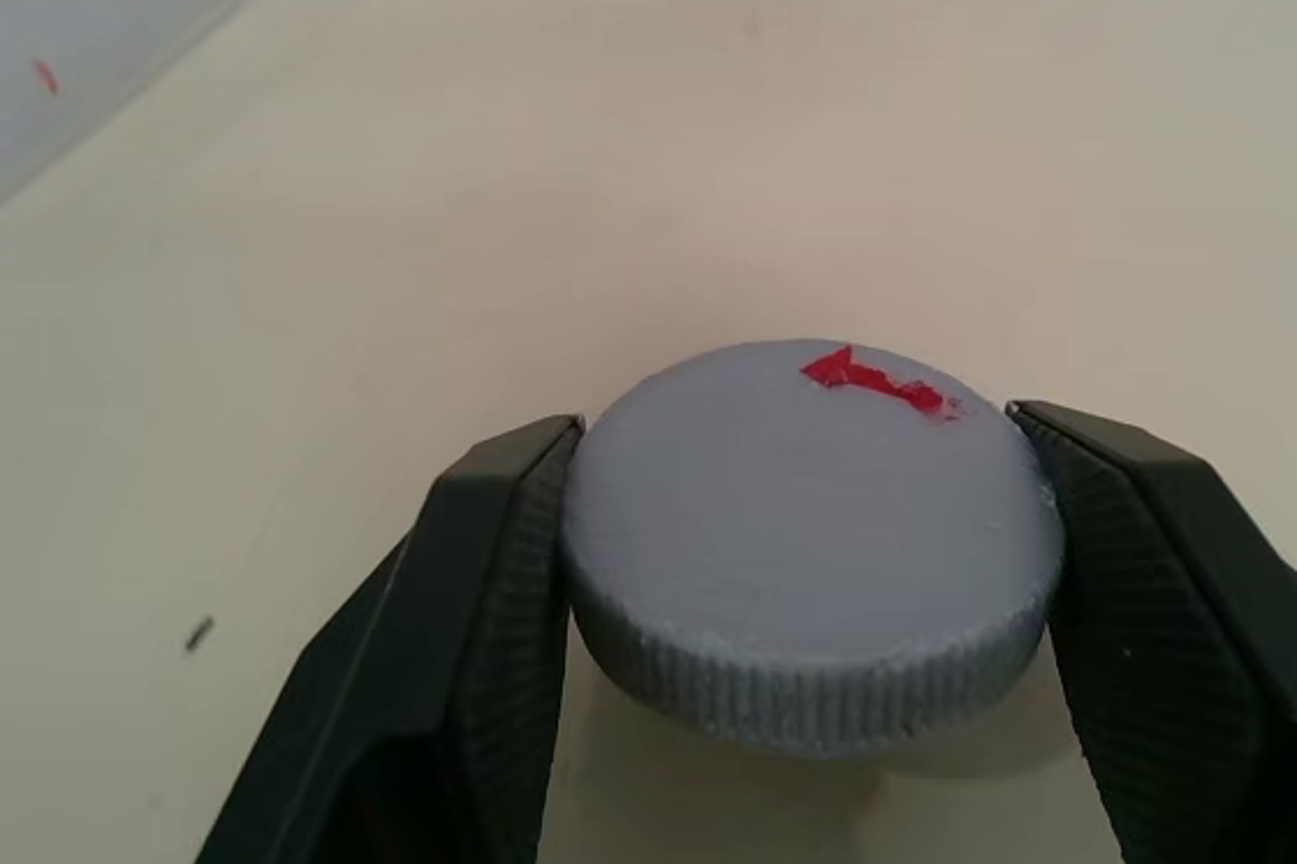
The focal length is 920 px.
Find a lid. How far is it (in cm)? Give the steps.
Pixel: (814, 540)
Edges: (563, 496), (1051, 594)
Size in the image = sqrt((1051 - 563)^2 + (594 - 496)^2) = 498 px
True size: about 4.5 cm
Depth = focal length * true size / size in the image = 920 * 4.5 / 498 = 8.3 cm
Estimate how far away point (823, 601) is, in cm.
7.4
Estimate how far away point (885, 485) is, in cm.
8.6
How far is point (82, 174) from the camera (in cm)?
18.5
